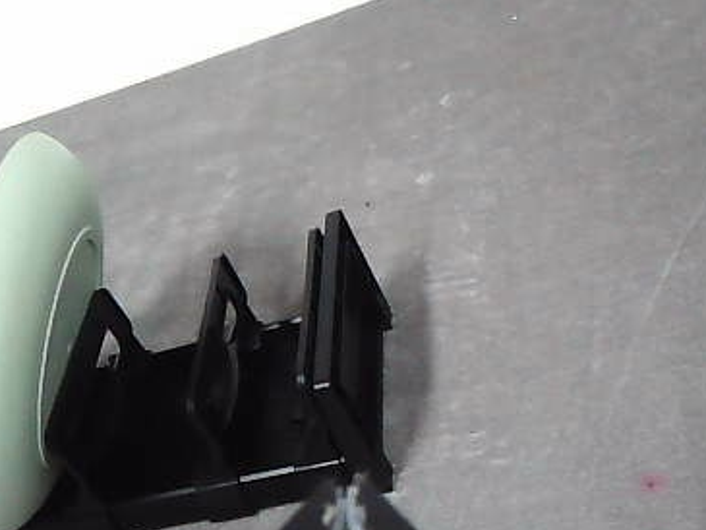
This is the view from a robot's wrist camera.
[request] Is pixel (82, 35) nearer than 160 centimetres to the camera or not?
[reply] Yes.
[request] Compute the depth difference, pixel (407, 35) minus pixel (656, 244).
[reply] 27 centimetres.
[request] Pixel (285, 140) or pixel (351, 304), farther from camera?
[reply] Pixel (285, 140).
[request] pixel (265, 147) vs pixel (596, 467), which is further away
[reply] Pixel (265, 147).
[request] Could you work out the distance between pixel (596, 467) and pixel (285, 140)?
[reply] 38 centimetres.
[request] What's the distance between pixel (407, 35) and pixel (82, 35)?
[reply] 32 centimetres.
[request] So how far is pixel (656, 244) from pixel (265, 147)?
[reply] 32 centimetres.
